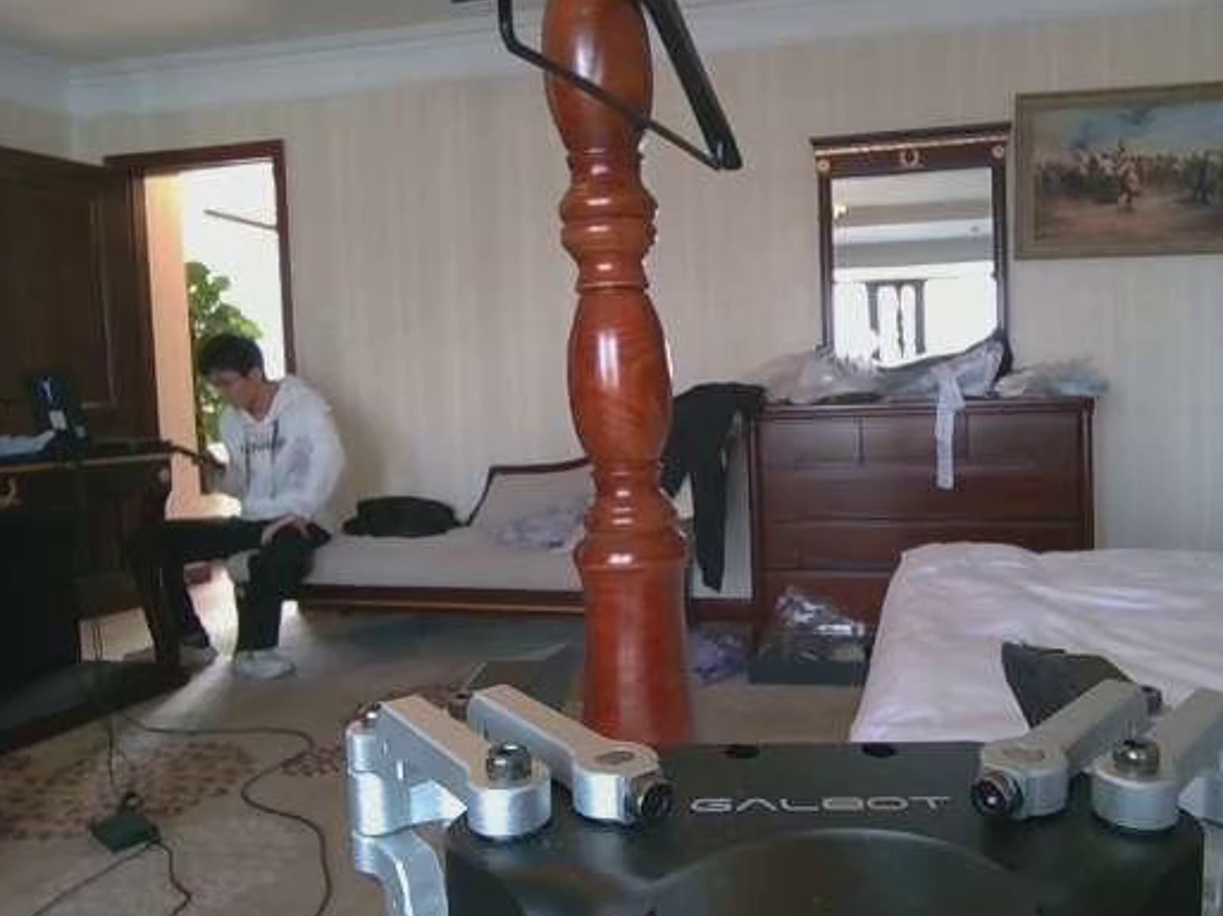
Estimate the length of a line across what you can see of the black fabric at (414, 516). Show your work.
Actual size ≈ 41.4 cm
Opposite edges: (354, 516), (454, 516)
Size in the image = 454 − 354 = 100 px
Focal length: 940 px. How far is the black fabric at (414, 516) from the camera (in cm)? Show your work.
Depth = focal length × actual size / size in the image = 940 × 41.4 / 100 = 389.2 cm
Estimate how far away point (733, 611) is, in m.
3.665
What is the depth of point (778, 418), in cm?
333.2
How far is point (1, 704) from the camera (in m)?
2.680
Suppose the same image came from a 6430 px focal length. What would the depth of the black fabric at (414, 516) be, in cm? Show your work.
Depth = focal length × actual size / size in the image = 6430 × 41.4 / 100 = 2662.0 cm
